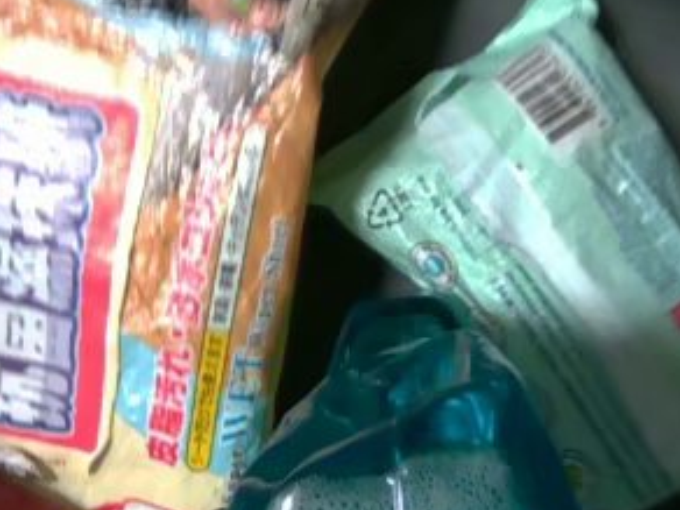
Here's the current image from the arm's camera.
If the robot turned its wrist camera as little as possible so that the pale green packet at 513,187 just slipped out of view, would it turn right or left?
Left
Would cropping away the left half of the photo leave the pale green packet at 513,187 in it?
Yes
